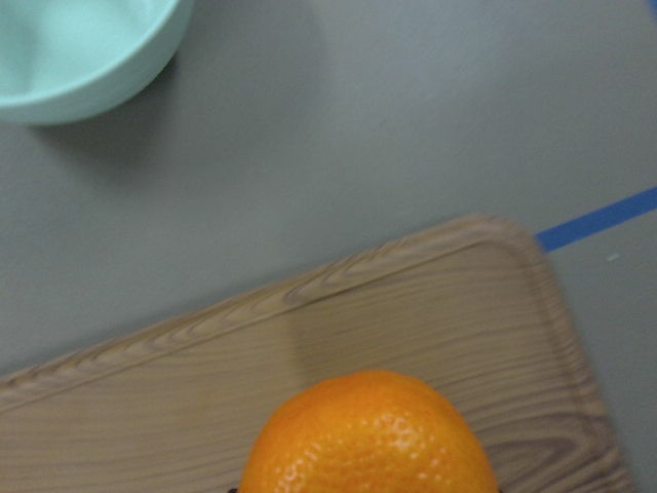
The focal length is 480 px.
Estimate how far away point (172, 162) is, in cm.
22.6
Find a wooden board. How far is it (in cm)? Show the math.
Position in the image: (160, 410)
Edge pixels: (72, 354), (583, 354)
Apparent span = 583 - 72 = 511 px
Real span ≈ 22.0 cm
Distance = focal length · real span / apparent span = 480 · 22.0 / 511 = 20.7 cm
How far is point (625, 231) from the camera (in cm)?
22.6
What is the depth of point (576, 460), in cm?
20.0
